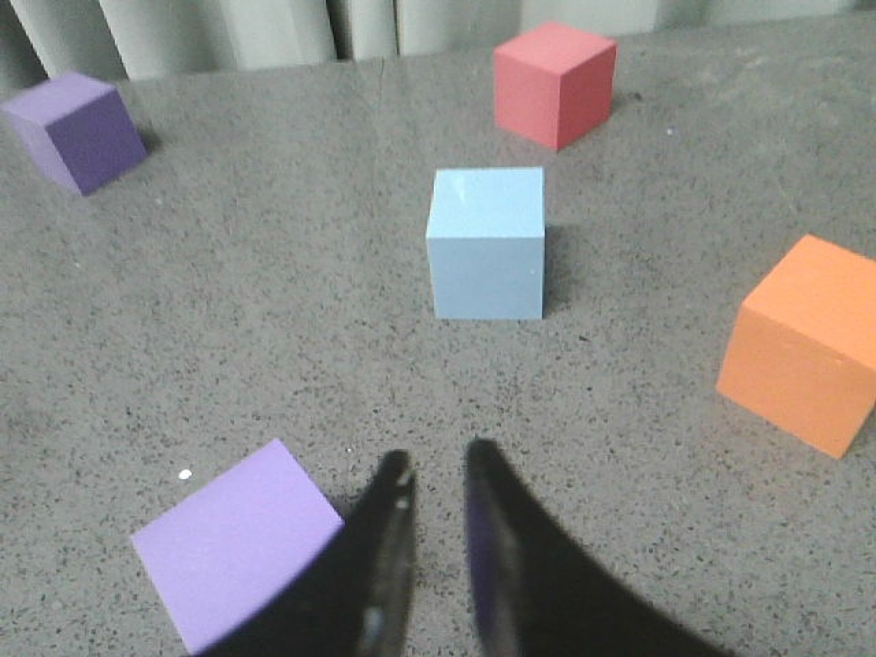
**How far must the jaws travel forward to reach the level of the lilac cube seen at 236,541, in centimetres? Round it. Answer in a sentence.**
The gripper's remaining advance to be level with the lilac cube seen at 236,541 is 9 centimetres.

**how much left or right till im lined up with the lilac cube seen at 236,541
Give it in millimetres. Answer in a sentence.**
The horizontal offset in the image from the tool tip to the lilac cube seen at 236,541 is 72 millimetres left.

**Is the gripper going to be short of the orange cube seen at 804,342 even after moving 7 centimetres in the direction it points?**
yes

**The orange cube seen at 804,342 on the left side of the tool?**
no

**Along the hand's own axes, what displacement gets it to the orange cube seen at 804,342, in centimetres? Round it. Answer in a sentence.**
In the end effector's own frame, reaching the orange cube seen at 804,342 takes a move of 15 centimetres right, 4 centimetres down and 16 centimetres forward.

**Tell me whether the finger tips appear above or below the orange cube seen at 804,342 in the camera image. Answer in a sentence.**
The finger tips appear below the orange cube seen at 804,342 in the camera image.

